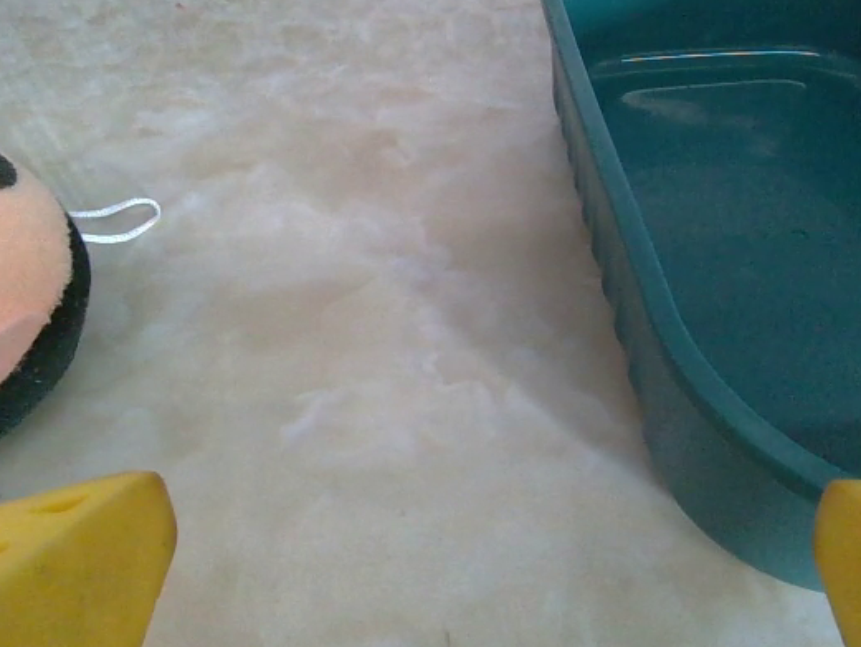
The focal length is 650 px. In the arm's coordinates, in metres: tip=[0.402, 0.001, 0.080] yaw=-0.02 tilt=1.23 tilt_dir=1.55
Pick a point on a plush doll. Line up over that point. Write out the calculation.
Plush doll: pixel (10, 301)
Going straight down, the gripper lands at: (486, 643)
Gap right in the picture ≈ -0.103 m
Gap up in the picture ≈ 0.049 m
Picture right, in the arm's axes = (cos(yaw), sin(yaw)) = (cos(-0.02), sin(-0.02)) = (1.000, -0.020)
Picture up, in the arm's axes = (-sin(yaw), cos(yaw)) = (0.020, 1.000)
Move = gap right × picture right + gap up × picture up = -0.103 × (1.000, -0.020) + 0.049 × (0.020, 1.000) = (-0.102, 0.051) m
Goal = tip + move = (0.402, 0.001) + (-0.102, 0.051) = (0.300, 0.052) m
Length of the move = √((-0.102)² + 0.051²) = 0.114 m
Lined up before moving (within 0.02 m)? 0.114 ≥ 0.02, so no
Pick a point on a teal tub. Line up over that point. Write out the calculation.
Teal tub: pixel (764, 201)
Going straight down, the gripper lands at: (486, 643)
Gap right in the picture ≈ 0.097 m
Gap up in the picture ≈ 0.139 m
Picture right, in the arm's axes = (cos(yaw), sin(yaw)) = (cos(-0.02), sin(-0.02)) = (1.000, -0.020)
Picture up, in the arm's axes = (-sin(yaw), cos(yaw)) = (0.020, 1.000)
Move = gap right × picture right + gap up × picture up = 0.097 × (1.000, -0.020) + 0.139 × (0.020, 1.000) = (0.100, 0.137) m
Goal = tip + move = (0.402, 0.001) + (0.100, 0.137) = (0.502, 0.138) m
Length of the move = √(0.100² + 0.137²) = 0.170 m
Lined up before moving (within 0.02 m)? 0.170 ≥ 0.02, so no
